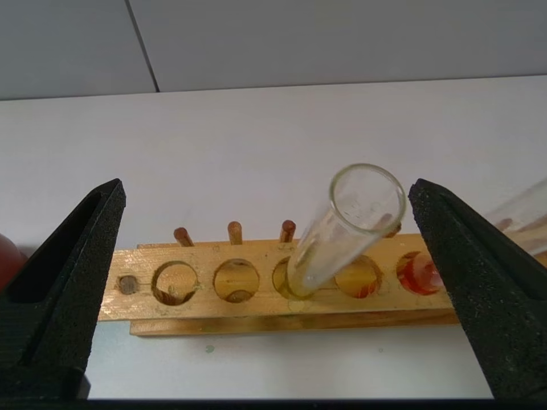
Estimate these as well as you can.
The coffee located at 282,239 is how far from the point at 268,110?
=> This photo doesn't show any coffee.
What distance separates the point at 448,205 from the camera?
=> 4.2 inches.
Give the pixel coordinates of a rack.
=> 276,299
